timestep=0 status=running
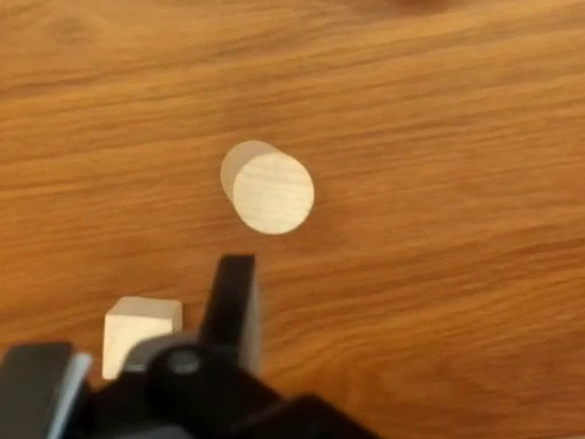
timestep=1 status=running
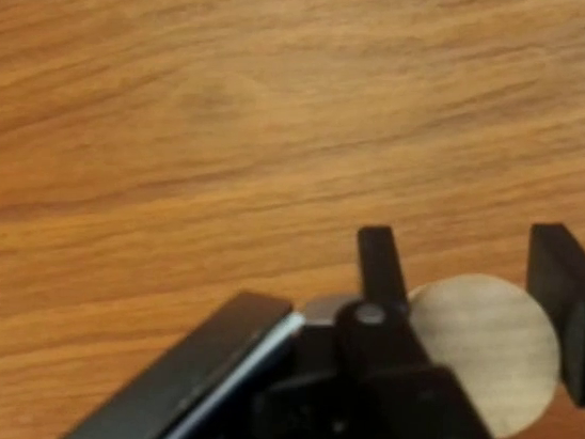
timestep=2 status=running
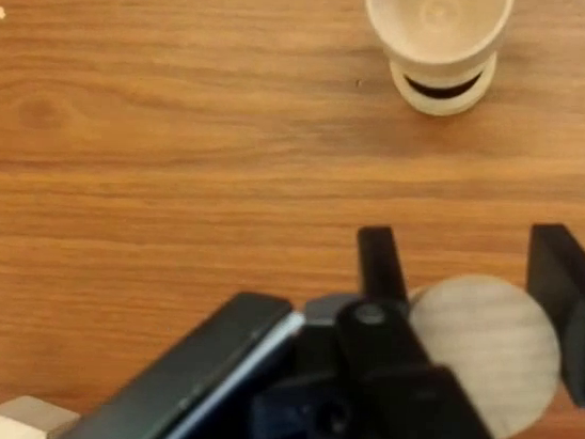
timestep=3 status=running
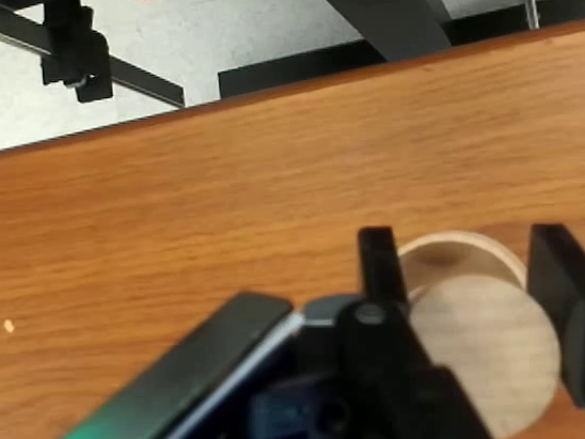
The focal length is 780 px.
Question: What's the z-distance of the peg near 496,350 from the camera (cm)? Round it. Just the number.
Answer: 14

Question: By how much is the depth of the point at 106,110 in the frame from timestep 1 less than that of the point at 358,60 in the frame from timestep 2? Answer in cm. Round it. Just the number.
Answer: 7

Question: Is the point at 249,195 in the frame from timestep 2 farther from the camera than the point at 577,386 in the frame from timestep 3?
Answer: Yes

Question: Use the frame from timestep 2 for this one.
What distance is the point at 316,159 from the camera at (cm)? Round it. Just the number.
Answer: 32

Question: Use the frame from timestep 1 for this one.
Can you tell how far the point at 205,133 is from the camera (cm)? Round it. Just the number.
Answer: 23

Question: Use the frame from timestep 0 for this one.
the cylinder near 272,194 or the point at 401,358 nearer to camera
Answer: cylinder near 272,194

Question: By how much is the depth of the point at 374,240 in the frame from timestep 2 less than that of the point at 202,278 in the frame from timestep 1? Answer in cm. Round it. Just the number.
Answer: 7

